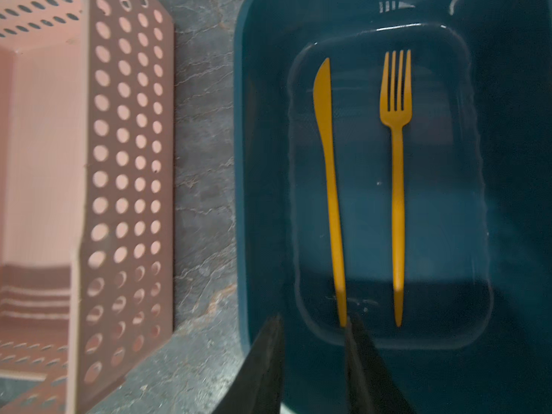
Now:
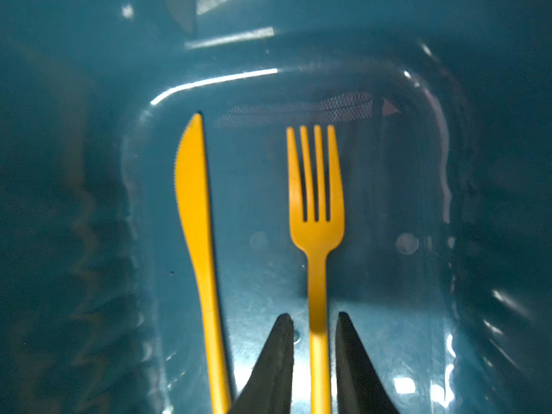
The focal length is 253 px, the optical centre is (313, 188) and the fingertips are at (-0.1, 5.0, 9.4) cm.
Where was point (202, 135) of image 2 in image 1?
[329, 68]
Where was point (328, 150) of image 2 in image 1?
[406, 65]
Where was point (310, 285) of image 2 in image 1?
[393, 145]
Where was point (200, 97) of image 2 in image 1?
[330, 47]
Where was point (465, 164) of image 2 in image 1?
[477, 68]
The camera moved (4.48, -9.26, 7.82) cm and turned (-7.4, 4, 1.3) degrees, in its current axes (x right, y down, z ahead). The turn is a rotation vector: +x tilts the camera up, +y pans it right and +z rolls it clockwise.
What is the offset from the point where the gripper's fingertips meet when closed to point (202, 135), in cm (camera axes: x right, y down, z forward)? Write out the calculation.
Same point in image 1: (329, 68)
Lens distortion: small, but non-square pixels can throw off triangulation
Estimated depth ≈ 10.8 cm
Right of the camera ≈ -4.8 cm
Down from the camera ≈ -2.1 cm
From the fingertips = (right, down, depth) - fingertips = (-4.8, -2.1, 10.8) - (-0.1, 5.0, 9.4) = (-4.7, -7.1, 1.4) cm
If I closed now, would that point be between the fingertips? no
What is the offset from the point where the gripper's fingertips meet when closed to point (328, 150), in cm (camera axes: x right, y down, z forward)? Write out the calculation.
Same point in image 1: (406, 65)
Lens distortion: small, but non-square pixels can throw off triangulation
Estimated depth ≈ 10.3 cm
Right of the camera = (x - centre x) * depth / focal length = (328 - 313) * 10.3 / 253 = 0.6 cm
Down from the camera = (y - centre y) * depth / focal length = (150 - 188) * 10.3 / 253 = -1.5 cm
From the fingertips = (right, down, depth) - fingertips = (0.6, -1.5, 10.3) - (-0.1, 5.0, 9.4) = (0.7, -6.5, 0.9) cm
If I closed now, would that point be between the fingertips? no
